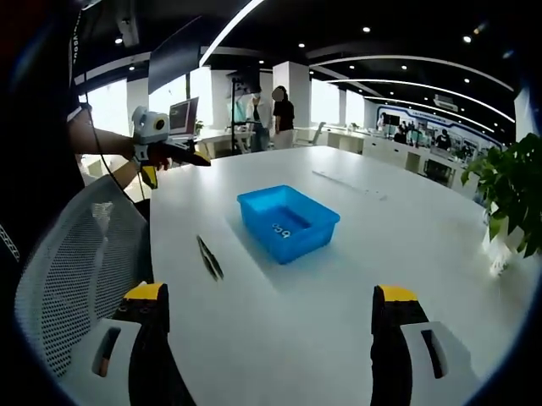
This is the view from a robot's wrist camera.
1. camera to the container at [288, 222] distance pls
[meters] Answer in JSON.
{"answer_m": 0.36}
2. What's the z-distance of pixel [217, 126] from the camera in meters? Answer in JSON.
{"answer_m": 3.57}
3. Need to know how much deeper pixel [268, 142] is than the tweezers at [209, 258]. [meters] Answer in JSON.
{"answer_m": 2.07}
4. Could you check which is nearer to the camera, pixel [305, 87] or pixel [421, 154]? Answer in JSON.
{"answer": "pixel [421, 154]"}
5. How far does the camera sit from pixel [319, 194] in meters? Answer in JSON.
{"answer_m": 0.49}
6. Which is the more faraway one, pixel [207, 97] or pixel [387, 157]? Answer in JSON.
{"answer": "pixel [207, 97]"}
